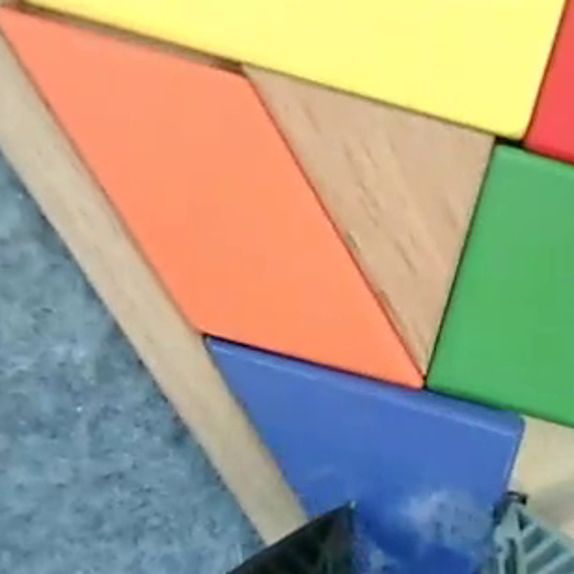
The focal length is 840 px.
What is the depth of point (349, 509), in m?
0.128
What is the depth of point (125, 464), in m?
0.136
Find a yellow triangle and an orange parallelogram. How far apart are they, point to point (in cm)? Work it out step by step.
Yellow triangle: pixel (351, 12), depth ≈ 10.7 cm
Orange parallelogram: pixel (202, 192), depth ≈ 11.5 cm
Gap across the image ≈ 3.0 cm
Depth gap = 11.5 - 10.7 = 0.8 cm
Straight-line distance = √(gap across the image² + depth gap²) = √(3.0² + 0.8²) = 3.1 cm
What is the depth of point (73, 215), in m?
0.117
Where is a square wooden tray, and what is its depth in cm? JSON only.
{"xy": [94, 228], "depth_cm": 11.8}
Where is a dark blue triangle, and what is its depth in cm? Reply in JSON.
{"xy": [396, 472], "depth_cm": 12.7}
